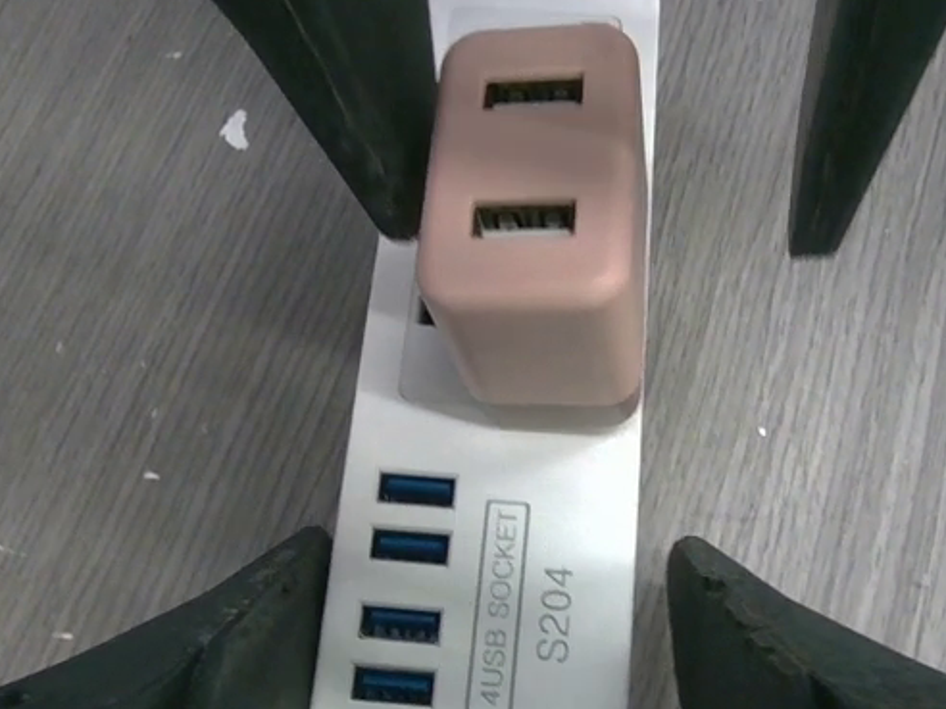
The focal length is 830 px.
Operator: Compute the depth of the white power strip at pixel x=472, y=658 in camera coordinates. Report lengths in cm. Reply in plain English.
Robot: The camera is 13 cm from the white power strip at pixel x=472, y=658.
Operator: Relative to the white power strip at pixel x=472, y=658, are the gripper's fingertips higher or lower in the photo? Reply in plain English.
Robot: In the photo, the gripper's fingertips appear higher than the white power strip at pixel x=472, y=658.
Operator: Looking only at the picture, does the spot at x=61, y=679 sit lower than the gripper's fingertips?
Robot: Yes.
